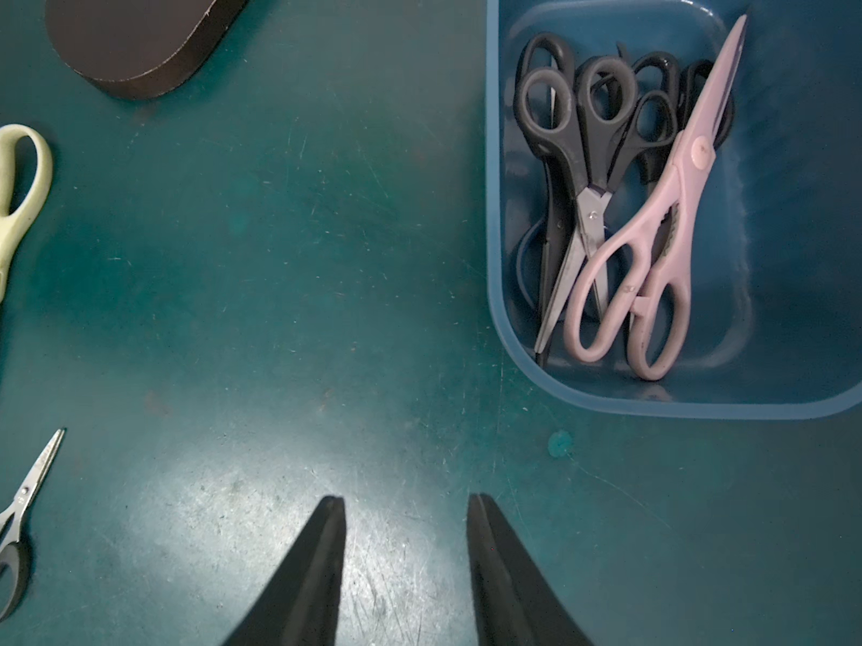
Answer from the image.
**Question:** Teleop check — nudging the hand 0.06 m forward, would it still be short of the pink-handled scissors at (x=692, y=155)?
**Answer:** yes

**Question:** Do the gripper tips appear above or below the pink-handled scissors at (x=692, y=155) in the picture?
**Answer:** below

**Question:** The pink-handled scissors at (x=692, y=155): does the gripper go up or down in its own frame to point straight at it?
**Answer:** up

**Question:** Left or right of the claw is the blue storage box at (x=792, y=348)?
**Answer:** right

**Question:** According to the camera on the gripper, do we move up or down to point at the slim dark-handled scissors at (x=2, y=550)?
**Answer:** down

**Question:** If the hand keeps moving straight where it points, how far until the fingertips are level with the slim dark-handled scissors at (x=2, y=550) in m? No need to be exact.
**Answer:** 0.08

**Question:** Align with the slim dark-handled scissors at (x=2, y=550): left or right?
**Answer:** left

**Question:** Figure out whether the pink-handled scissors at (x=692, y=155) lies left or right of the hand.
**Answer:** right

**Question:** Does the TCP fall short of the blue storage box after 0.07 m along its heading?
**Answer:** yes

